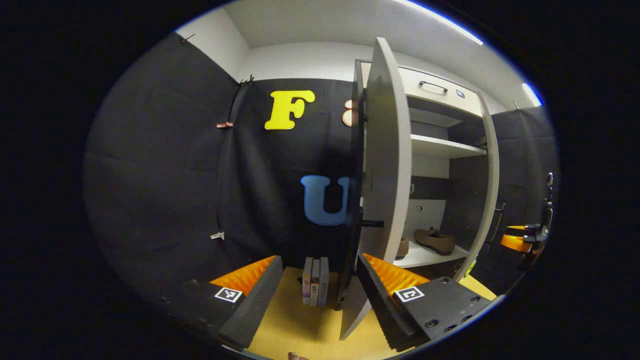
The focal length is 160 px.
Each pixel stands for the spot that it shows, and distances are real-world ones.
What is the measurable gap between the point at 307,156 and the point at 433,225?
0.84m

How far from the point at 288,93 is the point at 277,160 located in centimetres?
54.6

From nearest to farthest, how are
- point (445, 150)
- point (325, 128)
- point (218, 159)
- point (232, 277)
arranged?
point (232, 277)
point (445, 150)
point (218, 159)
point (325, 128)

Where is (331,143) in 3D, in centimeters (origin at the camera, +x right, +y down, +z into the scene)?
(7.6, -26.7, 94.3)

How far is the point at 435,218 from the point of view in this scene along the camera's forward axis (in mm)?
640

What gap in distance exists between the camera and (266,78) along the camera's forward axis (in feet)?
3.08

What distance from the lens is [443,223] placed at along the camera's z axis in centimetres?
61.7

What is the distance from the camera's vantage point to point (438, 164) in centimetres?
61.8

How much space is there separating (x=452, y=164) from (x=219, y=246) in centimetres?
136.2

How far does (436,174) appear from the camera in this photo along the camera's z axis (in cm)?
62.4

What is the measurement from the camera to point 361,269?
12.4 cm

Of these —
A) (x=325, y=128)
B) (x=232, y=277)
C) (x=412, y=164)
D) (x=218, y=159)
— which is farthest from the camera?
(x=325, y=128)

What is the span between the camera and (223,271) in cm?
70.0

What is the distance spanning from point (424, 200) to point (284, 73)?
1343mm

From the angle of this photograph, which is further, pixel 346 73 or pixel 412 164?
pixel 346 73

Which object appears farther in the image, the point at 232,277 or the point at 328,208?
the point at 328,208

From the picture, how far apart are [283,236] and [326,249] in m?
0.29

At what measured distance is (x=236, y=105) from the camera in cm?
86.1

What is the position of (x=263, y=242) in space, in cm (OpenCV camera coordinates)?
(-34.8, 42.5, 88.5)

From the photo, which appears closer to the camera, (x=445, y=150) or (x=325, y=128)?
(x=445, y=150)

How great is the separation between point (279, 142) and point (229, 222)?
62.7cm

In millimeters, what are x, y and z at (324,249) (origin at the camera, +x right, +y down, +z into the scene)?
(32, 495, 951)

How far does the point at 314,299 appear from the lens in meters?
0.52
